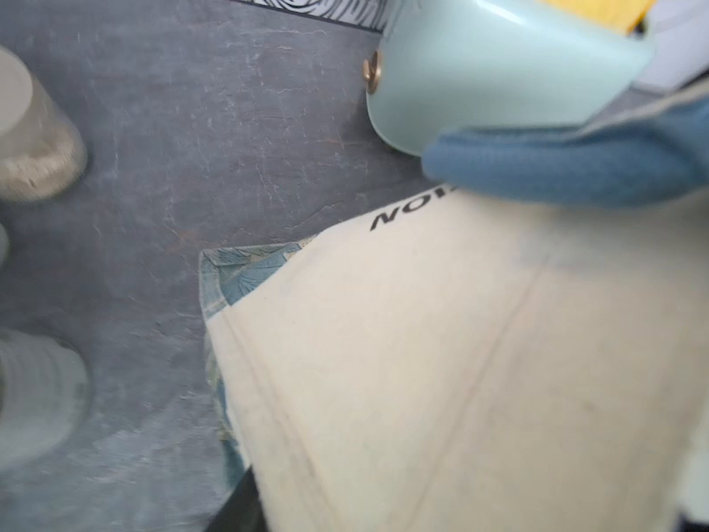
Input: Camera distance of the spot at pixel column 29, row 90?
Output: 0.195 meters
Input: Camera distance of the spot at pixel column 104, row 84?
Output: 0.286 meters
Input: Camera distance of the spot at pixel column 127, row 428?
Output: 0.220 meters
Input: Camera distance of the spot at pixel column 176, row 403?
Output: 0.233 meters
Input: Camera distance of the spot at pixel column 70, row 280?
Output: 0.234 meters
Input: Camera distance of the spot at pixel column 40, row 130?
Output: 0.204 meters
